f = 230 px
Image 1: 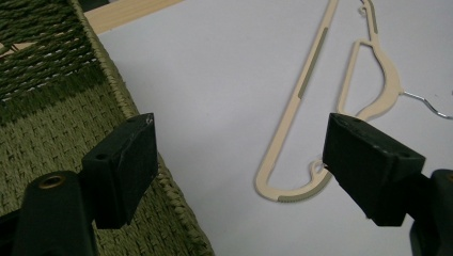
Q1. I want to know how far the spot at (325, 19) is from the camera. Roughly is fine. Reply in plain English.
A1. The depth is 39 cm.

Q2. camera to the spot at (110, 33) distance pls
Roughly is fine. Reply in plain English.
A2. 37 cm from the camera.

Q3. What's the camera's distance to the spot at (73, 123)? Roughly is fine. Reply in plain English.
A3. The depth is 29 cm.

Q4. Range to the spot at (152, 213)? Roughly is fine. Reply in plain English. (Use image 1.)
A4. Its depth is about 24 cm.

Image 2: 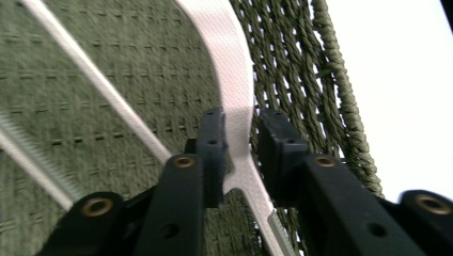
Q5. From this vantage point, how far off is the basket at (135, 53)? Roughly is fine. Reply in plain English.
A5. Depth: 19 cm.

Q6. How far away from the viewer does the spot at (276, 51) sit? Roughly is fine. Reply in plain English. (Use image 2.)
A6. Close to 15 cm.

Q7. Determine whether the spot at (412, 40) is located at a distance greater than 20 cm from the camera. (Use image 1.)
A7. yep

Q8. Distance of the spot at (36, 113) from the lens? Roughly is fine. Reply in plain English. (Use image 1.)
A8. 29 cm, roughly.

